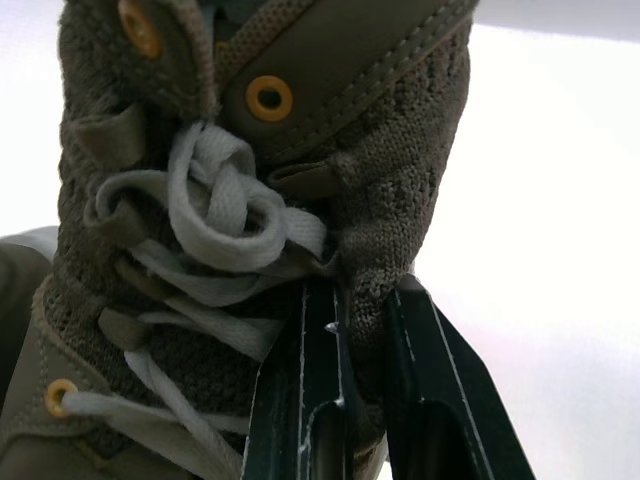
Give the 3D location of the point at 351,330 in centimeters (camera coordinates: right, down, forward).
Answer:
(0.6, 1.8, 7.9)

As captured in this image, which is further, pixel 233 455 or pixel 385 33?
pixel 233 455

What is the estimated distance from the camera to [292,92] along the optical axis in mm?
67

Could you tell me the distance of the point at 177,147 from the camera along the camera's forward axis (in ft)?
0.22

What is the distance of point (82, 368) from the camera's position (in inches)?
3.60

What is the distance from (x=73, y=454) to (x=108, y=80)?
0.09 meters

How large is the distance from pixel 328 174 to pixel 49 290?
0.253 feet

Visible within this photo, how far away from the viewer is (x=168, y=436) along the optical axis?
0.09m

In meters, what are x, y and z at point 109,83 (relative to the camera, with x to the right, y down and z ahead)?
(-0.036, -0.027, 0.066)

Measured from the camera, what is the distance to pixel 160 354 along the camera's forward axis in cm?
9.0

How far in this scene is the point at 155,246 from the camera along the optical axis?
0.08 meters

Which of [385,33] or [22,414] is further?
[22,414]

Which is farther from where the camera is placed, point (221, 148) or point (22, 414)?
point (22, 414)

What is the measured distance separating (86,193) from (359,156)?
0.05 meters

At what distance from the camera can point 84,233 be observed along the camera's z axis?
8.1 cm

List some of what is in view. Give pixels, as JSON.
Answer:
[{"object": "laces", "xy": [215, 214]}]

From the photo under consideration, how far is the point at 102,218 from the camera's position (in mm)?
72

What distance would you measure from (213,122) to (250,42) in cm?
1.5
